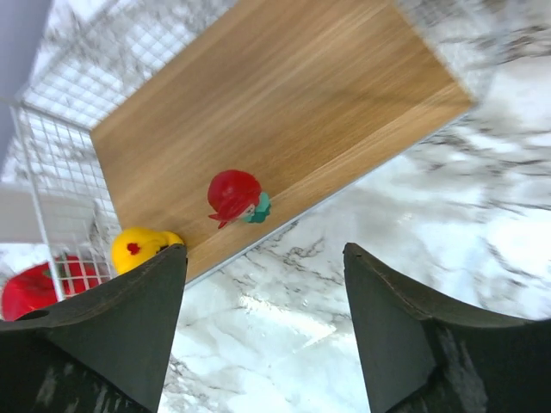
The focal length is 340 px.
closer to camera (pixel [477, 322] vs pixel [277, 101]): Pixel [477, 322].
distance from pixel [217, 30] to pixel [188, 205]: 6.2 inches.
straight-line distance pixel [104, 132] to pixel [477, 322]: 14.0 inches.
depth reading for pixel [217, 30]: 11.7 inches.
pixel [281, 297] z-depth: 10.1 inches.
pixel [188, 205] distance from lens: 11.2 inches.
